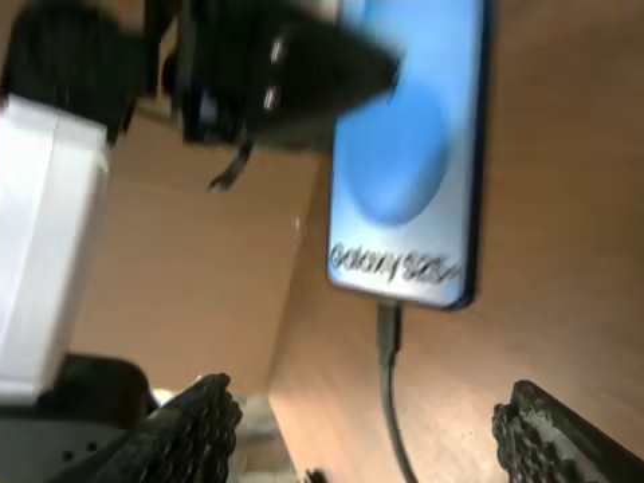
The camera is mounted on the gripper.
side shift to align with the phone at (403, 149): right: 11 millimetres
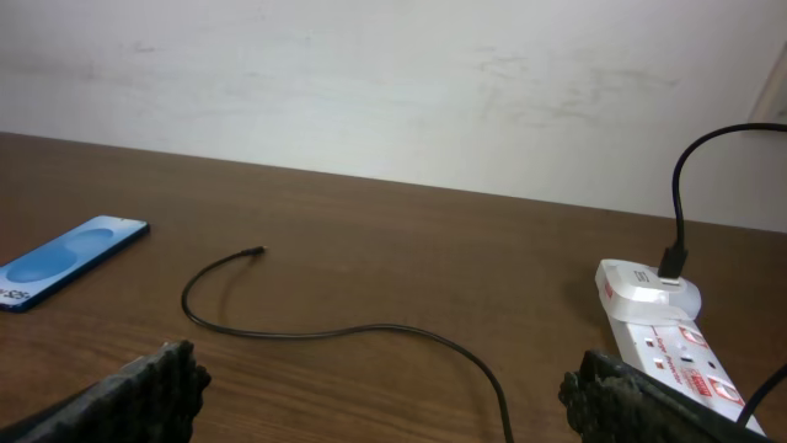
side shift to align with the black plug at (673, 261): right: 235 millimetres
